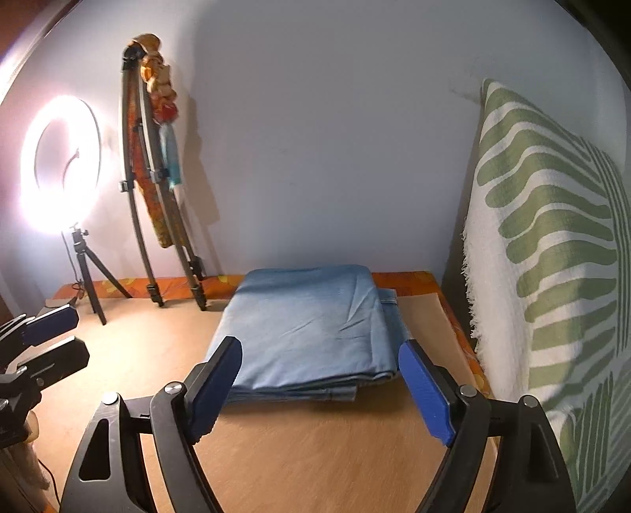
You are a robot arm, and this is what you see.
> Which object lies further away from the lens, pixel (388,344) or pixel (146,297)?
pixel (146,297)
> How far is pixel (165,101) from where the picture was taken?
21.9 cm
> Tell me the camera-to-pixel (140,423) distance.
5.4 cm
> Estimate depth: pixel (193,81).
25.3 cm
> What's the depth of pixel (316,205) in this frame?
38.9 cm
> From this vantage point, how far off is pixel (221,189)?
37.9 cm
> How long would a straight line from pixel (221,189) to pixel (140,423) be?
39.2 cm
